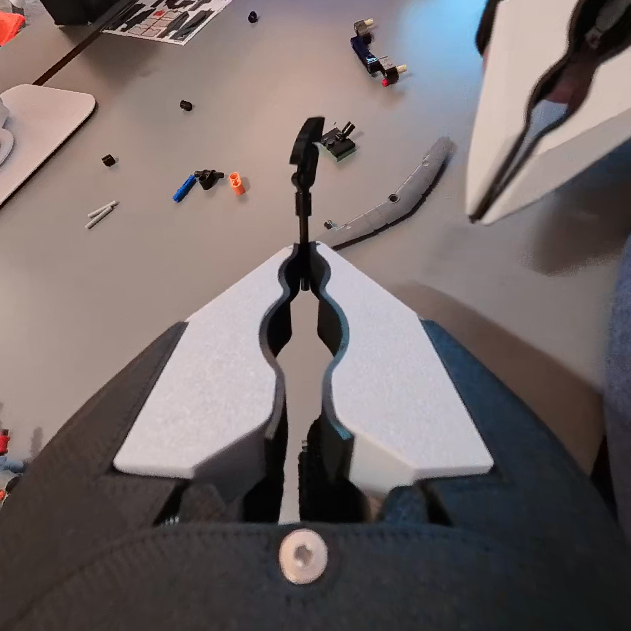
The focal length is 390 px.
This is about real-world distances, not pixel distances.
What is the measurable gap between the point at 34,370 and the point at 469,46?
0.379 meters

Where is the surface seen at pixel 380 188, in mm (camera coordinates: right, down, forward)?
(40, -82, 242)

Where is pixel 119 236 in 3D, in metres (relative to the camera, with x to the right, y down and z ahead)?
(-0.144, -0.059, 0.277)

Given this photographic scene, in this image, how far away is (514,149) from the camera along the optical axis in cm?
11.4

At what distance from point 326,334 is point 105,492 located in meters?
0.063

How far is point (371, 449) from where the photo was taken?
69 mm

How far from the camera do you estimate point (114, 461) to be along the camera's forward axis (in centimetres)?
6.5

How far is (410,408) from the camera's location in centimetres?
7.5

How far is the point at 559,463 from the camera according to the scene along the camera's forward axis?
0.220 feet

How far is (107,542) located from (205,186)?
0.843ft

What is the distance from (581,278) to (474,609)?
0.188 metres

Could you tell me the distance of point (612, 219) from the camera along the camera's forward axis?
0.657ft

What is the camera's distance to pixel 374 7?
33.5cm

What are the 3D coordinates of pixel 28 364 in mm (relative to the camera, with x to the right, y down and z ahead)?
(-182, 30, 244)

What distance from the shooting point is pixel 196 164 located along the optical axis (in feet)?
0.963

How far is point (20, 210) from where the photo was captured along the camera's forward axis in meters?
0.318

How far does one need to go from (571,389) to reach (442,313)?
0.062 m
